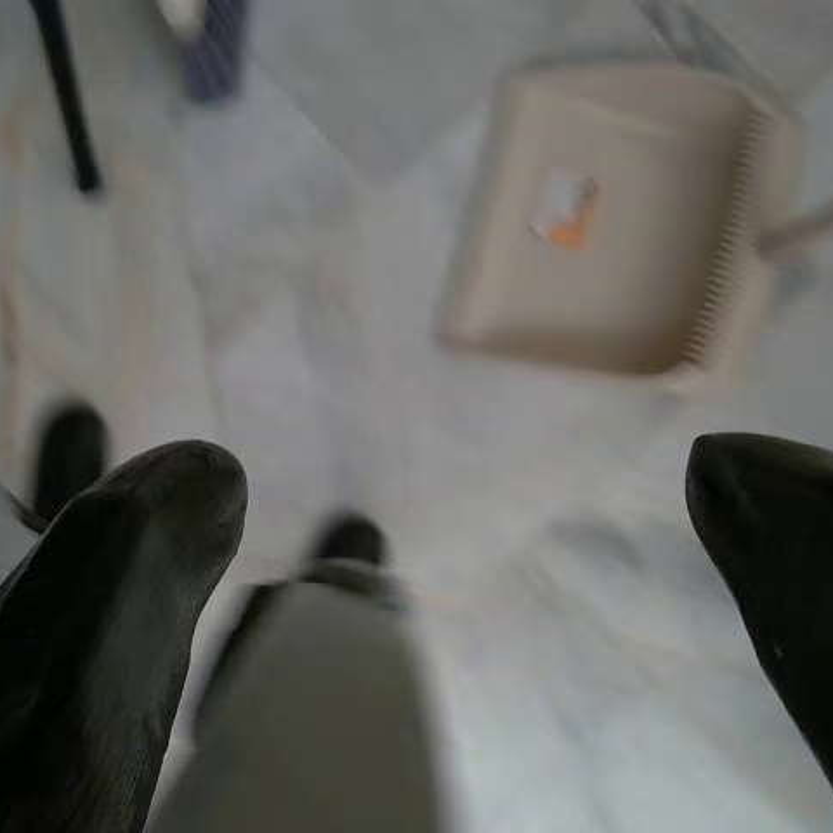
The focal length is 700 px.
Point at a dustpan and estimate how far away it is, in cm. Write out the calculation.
Location: (622, 224)
Edge pixels: (475, 180), (753, 254)
Size in pixels = sqrt((753 - 475)^2 + (254 - 180)^2) = 288 px
Real size ≈ 23.6 cm
Distance from the camera = focal length * real size / size in pixels = 700 * 23.6 / 288 = 57.4 cm
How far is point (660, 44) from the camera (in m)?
0.618
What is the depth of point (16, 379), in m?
0.654
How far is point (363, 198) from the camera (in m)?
0.640
